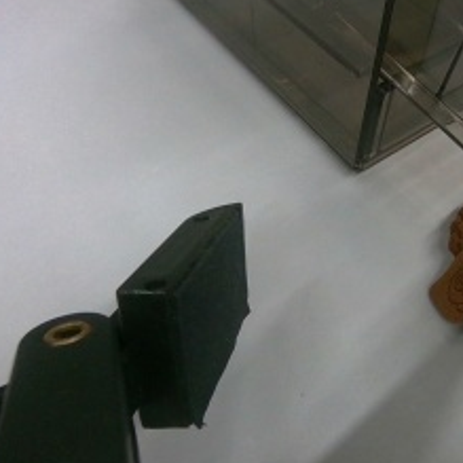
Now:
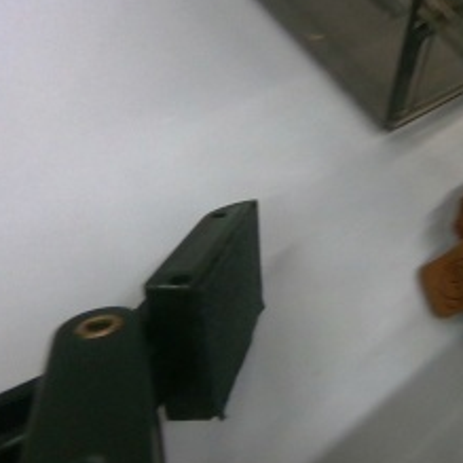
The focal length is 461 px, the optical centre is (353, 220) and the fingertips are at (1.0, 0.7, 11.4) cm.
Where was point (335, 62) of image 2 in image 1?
[306, 111]
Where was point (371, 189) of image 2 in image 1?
[346, 224]
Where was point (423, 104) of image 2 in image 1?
[387, 148]
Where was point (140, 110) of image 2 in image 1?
[127, 161]
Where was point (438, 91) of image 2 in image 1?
[398, 137]
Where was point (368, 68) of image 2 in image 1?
[337, 116]
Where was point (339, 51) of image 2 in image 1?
[310, 101]
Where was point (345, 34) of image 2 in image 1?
[314, 85]
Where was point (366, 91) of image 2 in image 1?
[336, 137]
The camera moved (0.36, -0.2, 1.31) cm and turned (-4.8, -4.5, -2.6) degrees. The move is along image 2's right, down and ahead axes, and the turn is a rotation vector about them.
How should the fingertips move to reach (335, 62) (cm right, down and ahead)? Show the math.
In image 1: (306, 111)
Lens distortion: small
Corrected for the turn = (306, 111) rotated by (4.8, 4.5, 2.6) degrees = (348, 69)
Shift in x = 348 - 335 = 13 px
Pixels from centre = 348 - 353 = -5 px
Depth = (focal length × move right - pixels from centre × move ahead) / shift = (461 × 0.36 - (-5) × 1.31) / 13 = (165.96 - (-6.55)) / 13 = 172.51 / 13 = 13.3 cm
Right of the camera = (x - centre x) × depth / focal length = (335 - 353) × 13.3 / 461 = -0.5 cm
Down from the camera = (y - centre y) × depth / focal length = (62 - 220) × 13.3 / 461 = -4.6 cm
From the fingertips = (right, down, depth) - fingertips = (-0.5, -4.6, 13.3) - (1.0, 0.7, 11.4) = (-1.5, -5.3, 1.9) cm
Is that point where the fingertips would close? no
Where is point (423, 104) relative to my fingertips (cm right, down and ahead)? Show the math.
In image 1: (387, 148)
Lens distortion: small
Corrected for the turn = (387, 148) rotated by (4.8, 4.5, 2.6) degrees = (429, 109)
Shift in x = 429 - 423 = 6 px, too small to triangulate
Depth ≈ 12.9 cm
Right of the camera = (x - centre x) × depth / focal length = (423 - 353) × 12.9 / 461 = 2.0 cm
Down from the camera = (y - centre y) × depth / focal length = (104 - 220) × 12.9 / 461 = -3.2 cm
From the fingertips = (right, down, depth) - fingertips = (2.0, -3.2, 12.9) - (1.0, 0.7, 11.4) = (1.0, -3.9, 1.5) cm
Is that point where the fingertips would close? no
